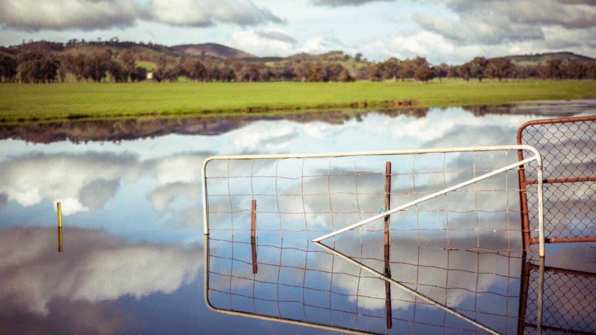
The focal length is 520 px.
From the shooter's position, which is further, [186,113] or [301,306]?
[186,113]

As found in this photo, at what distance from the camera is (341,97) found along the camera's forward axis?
62938 mm

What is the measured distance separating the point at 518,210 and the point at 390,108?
36642mm

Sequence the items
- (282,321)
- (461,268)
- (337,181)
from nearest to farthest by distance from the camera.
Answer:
(282,321) → (461,268) → (337,181)

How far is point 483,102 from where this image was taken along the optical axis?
56.4 meters

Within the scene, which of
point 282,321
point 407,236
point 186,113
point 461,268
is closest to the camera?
point 282,321

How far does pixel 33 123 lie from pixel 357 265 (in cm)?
3273

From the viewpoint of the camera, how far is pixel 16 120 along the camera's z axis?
37.0m

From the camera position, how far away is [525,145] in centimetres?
788

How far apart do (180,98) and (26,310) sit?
57.2 m

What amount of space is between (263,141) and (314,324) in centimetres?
1797

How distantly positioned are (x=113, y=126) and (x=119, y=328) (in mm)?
28828

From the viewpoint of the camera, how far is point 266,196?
13.6 metres

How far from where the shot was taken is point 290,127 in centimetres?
3067

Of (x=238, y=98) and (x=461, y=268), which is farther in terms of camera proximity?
(x=238, y=98)

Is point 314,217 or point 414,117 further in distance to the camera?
point 414,117

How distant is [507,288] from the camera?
23.7 ft

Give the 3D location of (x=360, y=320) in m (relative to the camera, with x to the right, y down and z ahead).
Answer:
(0.77, 1.89, 6.46)

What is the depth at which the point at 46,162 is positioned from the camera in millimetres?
19578

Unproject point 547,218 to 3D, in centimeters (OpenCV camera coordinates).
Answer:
(501, 103, 1052)

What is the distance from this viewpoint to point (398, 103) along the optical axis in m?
53.9

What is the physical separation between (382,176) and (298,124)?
661 inches

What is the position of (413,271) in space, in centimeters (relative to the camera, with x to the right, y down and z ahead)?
(176, 159, 798)
